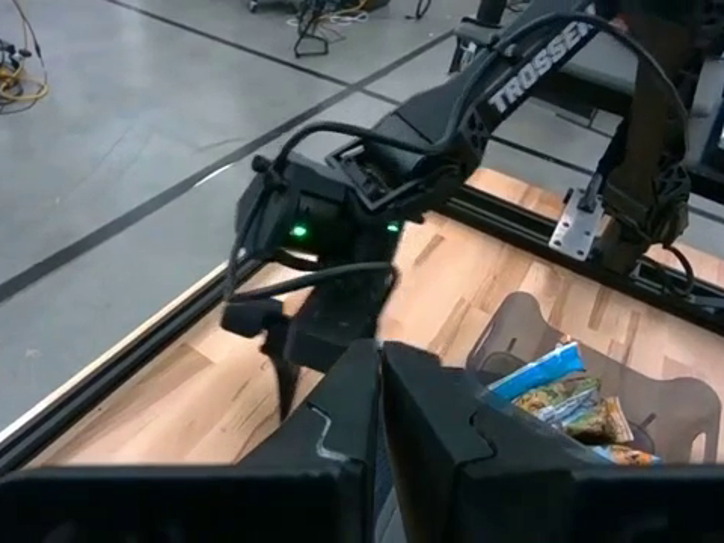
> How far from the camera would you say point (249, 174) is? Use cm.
Roughly 221.7 centimetres.
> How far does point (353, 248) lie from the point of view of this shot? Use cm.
Roughly 37.0 centimetres.
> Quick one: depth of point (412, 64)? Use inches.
Roughly 137.2 inches.
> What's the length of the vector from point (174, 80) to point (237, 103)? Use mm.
Roughly 461 millimetres.
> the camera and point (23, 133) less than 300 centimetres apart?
Yes.
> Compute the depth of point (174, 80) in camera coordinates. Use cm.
Roughly 280.5 centimetres.
